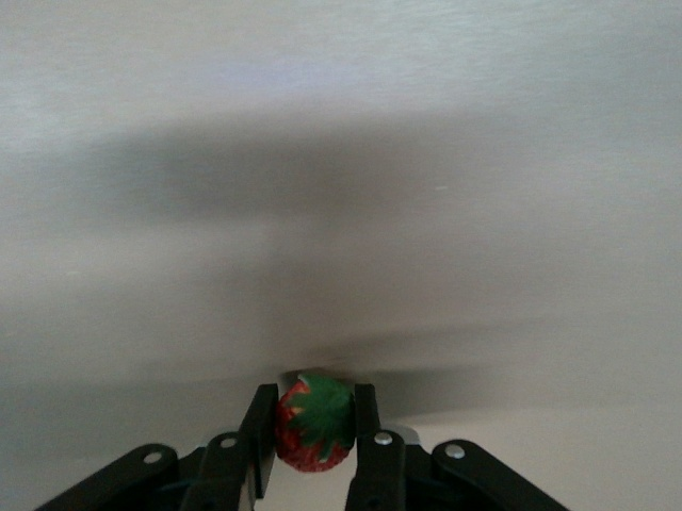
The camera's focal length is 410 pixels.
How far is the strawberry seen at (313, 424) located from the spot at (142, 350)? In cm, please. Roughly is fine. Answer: Approx. 8 centimeters
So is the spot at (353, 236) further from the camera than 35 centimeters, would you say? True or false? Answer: False
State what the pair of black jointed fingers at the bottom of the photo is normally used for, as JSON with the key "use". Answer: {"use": "gripping and picking up objects"}
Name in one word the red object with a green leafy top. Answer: Strawberry
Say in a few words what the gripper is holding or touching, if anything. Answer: A red strawberry with a green top
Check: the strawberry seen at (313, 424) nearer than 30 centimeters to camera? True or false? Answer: True
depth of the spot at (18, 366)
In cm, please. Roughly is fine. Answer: Approx. 17 centimeters
